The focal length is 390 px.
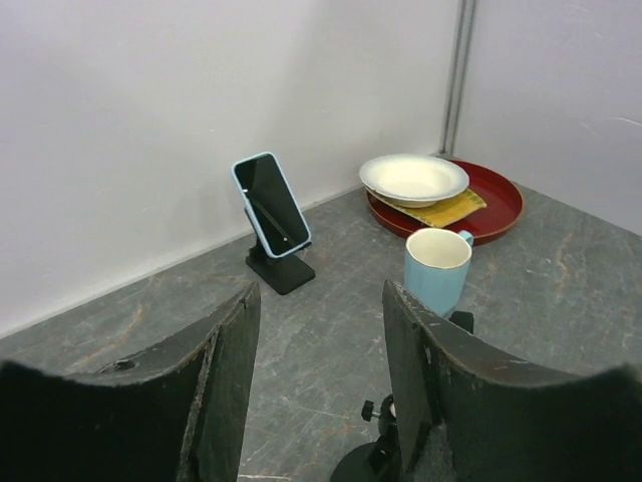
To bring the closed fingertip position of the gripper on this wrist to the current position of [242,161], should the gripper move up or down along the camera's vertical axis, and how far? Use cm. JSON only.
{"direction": "up", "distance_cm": 13.5}

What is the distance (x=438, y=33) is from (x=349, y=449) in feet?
2.661

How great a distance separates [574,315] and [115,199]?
699 mm

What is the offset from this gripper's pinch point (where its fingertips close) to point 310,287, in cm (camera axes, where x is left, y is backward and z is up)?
(2.4, -46.9, -5.2)

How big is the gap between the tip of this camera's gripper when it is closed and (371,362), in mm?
387

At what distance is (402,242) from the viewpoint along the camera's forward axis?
697 mm

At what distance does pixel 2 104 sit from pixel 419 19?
28.22 inches

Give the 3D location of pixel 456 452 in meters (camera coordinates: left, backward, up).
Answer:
(-0.023, -0.068, -0.037)

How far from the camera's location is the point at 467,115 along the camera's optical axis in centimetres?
93.3

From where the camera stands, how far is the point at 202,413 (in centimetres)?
7.9

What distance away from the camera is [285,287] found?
0.611 m

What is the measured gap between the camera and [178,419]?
0.066 meters

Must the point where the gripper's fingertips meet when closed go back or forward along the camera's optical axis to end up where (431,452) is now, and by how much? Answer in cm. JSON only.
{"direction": "back", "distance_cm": 6.6}

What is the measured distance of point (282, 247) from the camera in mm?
582

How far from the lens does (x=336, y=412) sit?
45.5 centimetres

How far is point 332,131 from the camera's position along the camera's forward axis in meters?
0.788

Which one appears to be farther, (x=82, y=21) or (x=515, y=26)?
(x=515, y=26)

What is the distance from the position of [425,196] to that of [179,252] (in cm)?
46.8

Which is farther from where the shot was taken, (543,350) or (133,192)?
(133,192)

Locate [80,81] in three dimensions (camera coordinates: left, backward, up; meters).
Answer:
(0.322, -0.509, 0.210)

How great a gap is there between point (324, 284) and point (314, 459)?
266 mm

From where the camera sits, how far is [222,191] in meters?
0.706

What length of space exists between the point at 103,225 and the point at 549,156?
84.7cm

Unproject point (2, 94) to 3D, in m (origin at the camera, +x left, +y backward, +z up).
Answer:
(0.392, -0.470, 0.178)

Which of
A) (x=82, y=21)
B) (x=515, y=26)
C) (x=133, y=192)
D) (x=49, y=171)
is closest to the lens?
(x=82, y=21)

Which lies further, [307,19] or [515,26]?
[515,26]

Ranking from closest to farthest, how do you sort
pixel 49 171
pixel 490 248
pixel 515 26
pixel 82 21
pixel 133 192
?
pixel 82 21 → pixel 49 171 → pixel 133 192 → pixel 490 248 → pixel 515 26
